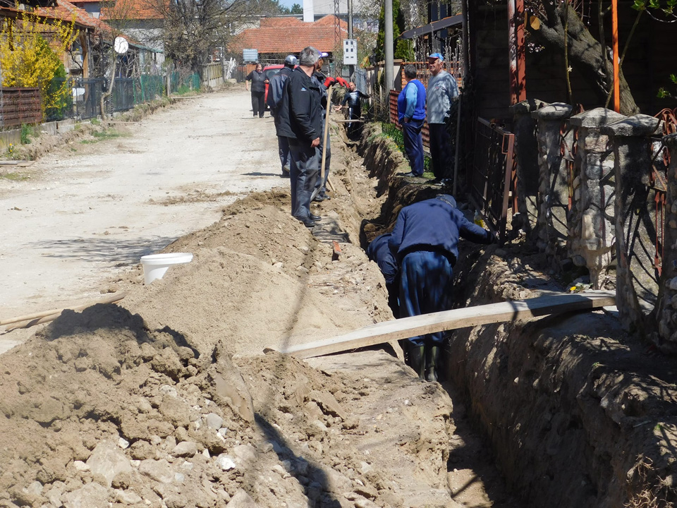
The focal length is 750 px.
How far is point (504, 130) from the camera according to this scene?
800cm

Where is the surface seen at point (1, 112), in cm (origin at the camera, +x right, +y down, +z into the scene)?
(-798, -335, 1770)

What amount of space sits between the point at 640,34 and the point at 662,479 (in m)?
9.38

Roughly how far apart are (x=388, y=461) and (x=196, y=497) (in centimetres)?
148

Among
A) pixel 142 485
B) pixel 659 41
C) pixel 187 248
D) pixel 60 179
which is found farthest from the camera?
pixel 60 179

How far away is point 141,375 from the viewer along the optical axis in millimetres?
3627

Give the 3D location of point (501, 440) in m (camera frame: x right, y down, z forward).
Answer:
(1.15, 1.32, 5.28)

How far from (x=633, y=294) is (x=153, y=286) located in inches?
144

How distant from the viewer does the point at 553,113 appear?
634cm

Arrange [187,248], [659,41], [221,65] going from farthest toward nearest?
[221,65] → [659,41] → [187,248]

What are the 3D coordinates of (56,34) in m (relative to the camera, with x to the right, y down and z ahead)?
(-9.42, -7.35, 24.98)

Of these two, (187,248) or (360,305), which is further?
(187,248)

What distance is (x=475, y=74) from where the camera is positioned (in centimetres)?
1032

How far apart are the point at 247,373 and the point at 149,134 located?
2164 cm

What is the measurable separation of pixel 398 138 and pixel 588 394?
40.2ft

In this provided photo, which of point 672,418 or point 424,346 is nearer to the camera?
point 672,418

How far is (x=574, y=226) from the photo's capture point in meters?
5.76

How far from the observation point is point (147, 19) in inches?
2189

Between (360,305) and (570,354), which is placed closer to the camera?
(570,354)

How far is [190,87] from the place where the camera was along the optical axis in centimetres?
4775

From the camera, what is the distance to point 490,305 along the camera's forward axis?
534 centimetres

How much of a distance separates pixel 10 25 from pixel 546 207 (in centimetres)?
1942

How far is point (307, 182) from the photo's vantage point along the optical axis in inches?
355
